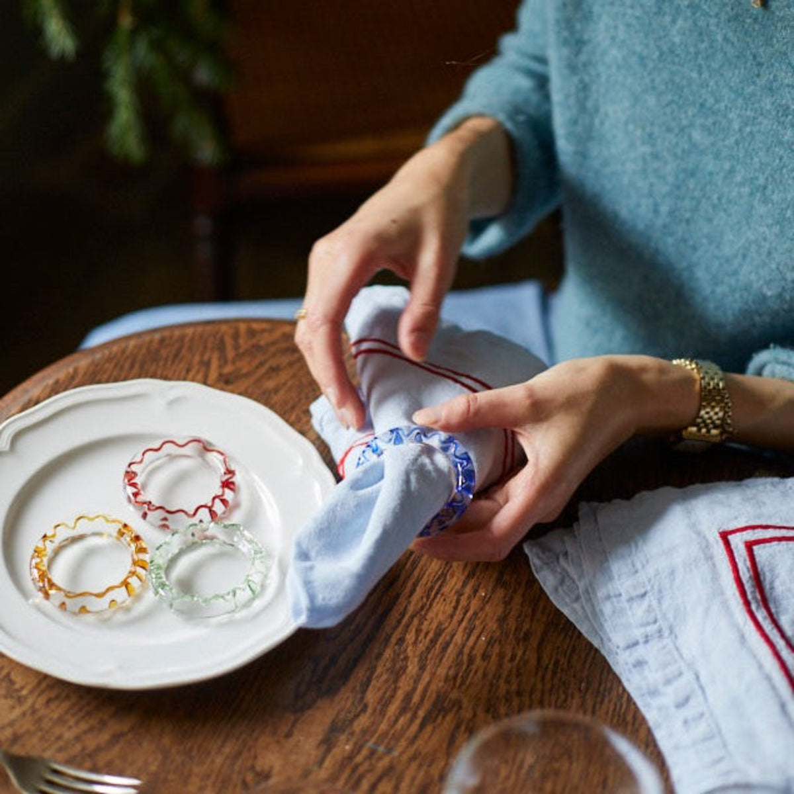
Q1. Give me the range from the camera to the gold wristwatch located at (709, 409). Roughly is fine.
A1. about 86 centimetres

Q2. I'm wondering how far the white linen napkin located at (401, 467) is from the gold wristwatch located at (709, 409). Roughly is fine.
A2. about 20 centimetres

